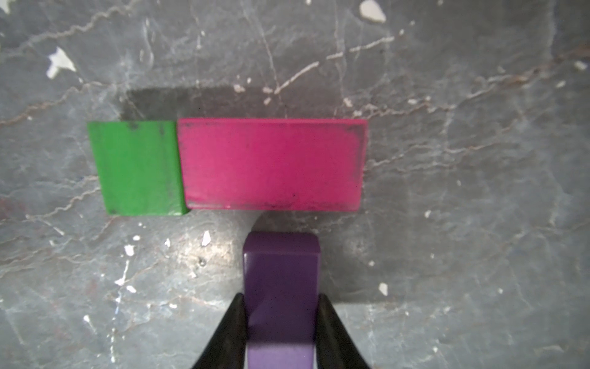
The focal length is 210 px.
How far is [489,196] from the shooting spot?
0.084m

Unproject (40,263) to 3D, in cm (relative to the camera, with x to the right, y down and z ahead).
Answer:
(-11.4, 3.5, 9.7)

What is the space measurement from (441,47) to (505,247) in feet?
0.274

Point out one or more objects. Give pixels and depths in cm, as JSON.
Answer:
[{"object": "worktop", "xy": [478, 191], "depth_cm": 8.4}, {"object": "purple block", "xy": [280, 264], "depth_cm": 7.7}]

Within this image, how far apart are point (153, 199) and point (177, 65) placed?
0.147 feet

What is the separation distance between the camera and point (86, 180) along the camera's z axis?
85mm

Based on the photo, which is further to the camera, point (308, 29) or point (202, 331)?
point (202, 331)

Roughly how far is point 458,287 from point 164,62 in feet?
0.498

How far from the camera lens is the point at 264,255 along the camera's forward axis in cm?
7.7

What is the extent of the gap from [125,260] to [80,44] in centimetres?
8.2

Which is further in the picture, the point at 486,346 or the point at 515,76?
the point at 486,346

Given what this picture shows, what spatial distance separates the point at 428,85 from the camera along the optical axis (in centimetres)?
7.4

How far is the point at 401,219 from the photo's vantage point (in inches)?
3.44

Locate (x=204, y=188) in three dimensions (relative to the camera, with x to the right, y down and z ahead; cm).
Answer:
(-2.7, 0.1, 7.0)

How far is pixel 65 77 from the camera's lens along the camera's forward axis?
7.5 centimetres

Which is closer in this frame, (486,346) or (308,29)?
(308,29)

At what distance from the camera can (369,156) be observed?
0.081 metres

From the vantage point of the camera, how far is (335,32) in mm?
70
